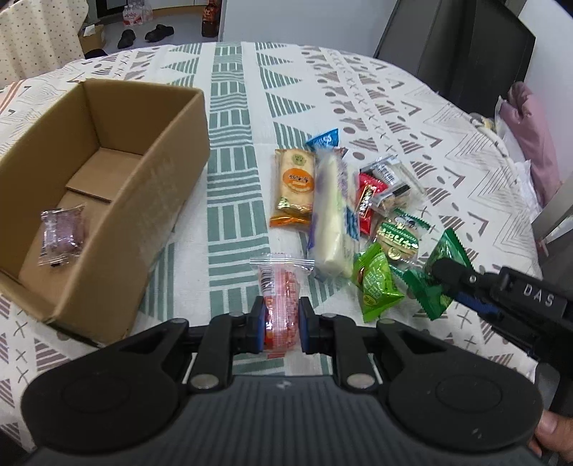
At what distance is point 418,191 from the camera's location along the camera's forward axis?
11.91 inches

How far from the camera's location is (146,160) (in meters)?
0.140

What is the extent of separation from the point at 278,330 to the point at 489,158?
46.5 centimetres

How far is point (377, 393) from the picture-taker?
5.6cm

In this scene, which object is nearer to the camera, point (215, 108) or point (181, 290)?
point (181, 290)

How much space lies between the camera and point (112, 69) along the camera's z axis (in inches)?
14.46

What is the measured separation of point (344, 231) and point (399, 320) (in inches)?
3.94

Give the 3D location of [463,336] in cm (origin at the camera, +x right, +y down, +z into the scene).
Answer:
(19.0, 10.2, 21.9)

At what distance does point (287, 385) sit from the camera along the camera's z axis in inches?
2.32

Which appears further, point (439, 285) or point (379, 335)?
point (439, 285)

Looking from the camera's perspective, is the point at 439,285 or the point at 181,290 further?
the point at 181,290

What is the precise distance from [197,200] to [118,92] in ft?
0.463

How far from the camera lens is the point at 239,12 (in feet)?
3.301

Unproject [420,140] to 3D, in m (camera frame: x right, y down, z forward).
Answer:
(0.223, -0.160, 0.370)

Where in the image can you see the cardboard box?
(107, 201)

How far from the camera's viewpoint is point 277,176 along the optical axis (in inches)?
10.38

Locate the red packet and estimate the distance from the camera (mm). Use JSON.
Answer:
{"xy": [280, 298], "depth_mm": 140}

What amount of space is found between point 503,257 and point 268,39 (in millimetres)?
1513

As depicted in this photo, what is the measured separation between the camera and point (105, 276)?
123 millimetres
